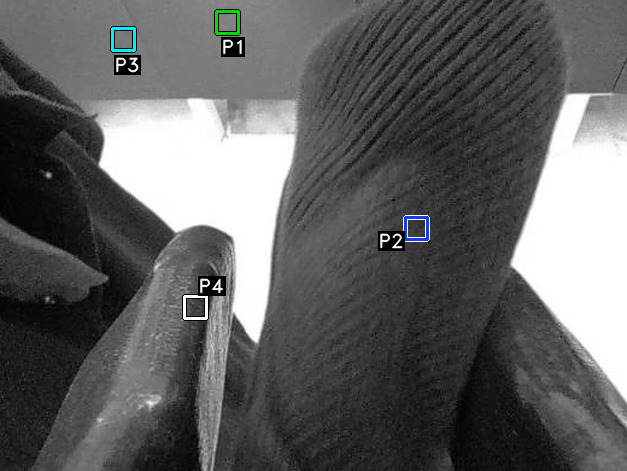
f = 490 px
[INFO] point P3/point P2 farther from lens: Point P3.
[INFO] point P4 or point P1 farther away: Point P1.
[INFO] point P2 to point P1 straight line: 75.1 centimetres.
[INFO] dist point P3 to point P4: 85.5 centimetres.
